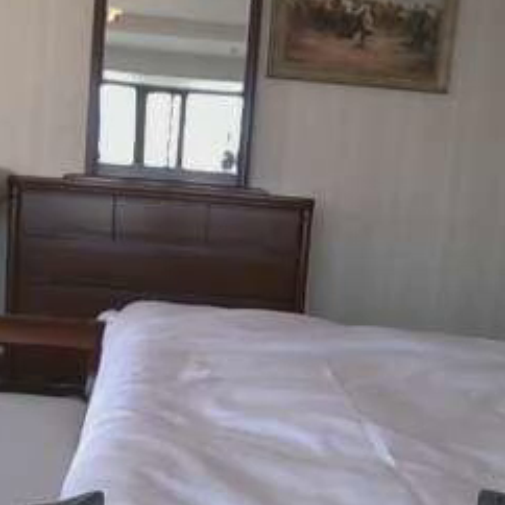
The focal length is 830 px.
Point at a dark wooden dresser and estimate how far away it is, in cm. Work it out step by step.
Pixel: (99, 245)
Opposite edges: (11, 247), (307, 247)
Apparent size = 307 − 11 = 296 px
Physical size ≈ 112.2 cm
Depth = focal length × physical size / apparent size = 830 × 112.2 / 296 = 314.6 cm
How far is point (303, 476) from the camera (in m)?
0.754
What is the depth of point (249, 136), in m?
3.523
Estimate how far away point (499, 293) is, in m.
3.759
